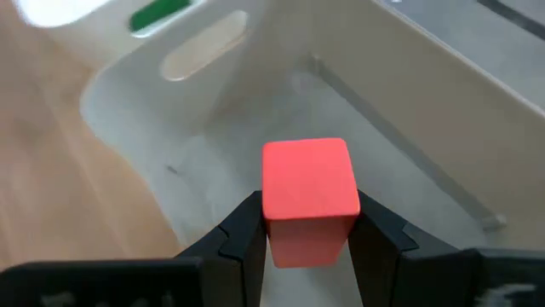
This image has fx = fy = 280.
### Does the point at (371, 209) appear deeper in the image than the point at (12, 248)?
no

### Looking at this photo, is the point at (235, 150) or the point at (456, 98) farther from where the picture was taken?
Of the point at (235, 150) and the point at (456, 98), the one with the larger depth is the point at (235, 150).

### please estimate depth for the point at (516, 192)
The distance between the camera and the point at (516, 192) comes out to 5.0 inches.

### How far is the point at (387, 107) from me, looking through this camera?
The distance between the lens and the point at (387, 107) is 6.6 inches.

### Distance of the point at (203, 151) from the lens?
The picture puts the point at (203, 151) at a depth of 7.7 inches.

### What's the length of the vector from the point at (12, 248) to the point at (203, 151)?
The distance of the point at (12, 248) from the point at (203, 151) is about 5.7 inches.

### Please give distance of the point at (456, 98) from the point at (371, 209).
Between the point at (456, 98) and the point at (371, 209), the distance is 3.0 inches.

